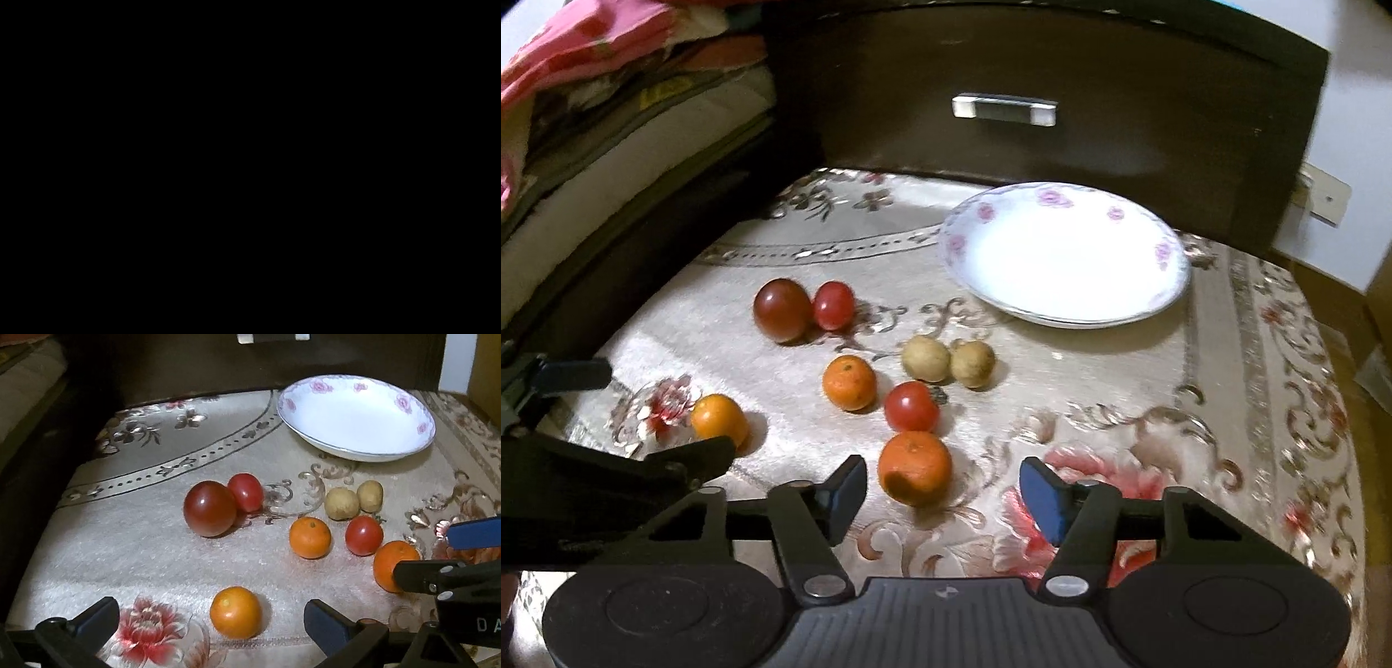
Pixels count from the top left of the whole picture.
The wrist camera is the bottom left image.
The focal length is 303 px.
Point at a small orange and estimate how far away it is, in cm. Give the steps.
Pixel: (236, 612)
Edges: (209, 613), (262, 613)
Size in pixels = 262 - 209 = 53 px
Actual size: about 3.1 cm
Depth = focal length * actual size / size in pixels = 303 * 3.1 / 53 = 17.7 cm
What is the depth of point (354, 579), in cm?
19.4
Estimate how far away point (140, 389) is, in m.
0.39
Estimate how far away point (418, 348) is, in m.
0.29
